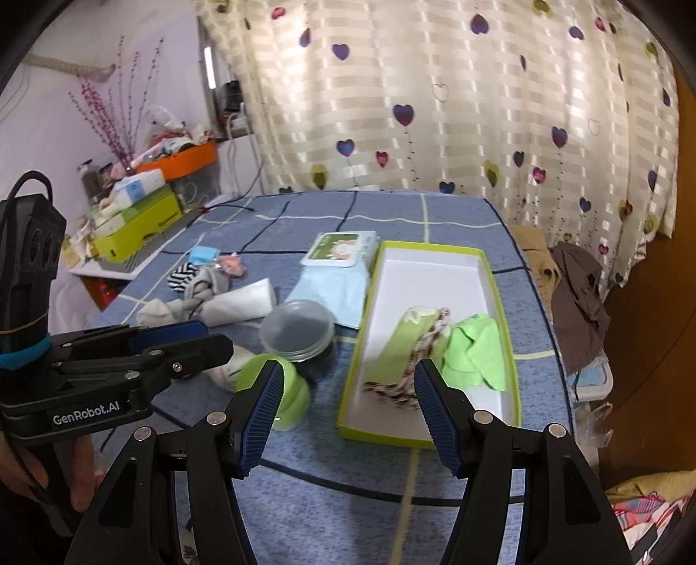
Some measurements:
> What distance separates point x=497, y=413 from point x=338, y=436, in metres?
About 0.152 m.
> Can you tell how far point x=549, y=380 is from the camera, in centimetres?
About 21.5 cm.
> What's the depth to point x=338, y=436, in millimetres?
About 215 mm.
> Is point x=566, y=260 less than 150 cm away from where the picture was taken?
Yes.
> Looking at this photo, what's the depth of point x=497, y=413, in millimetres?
About 208 mm.
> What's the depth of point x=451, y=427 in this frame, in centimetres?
About 7.1 cm.
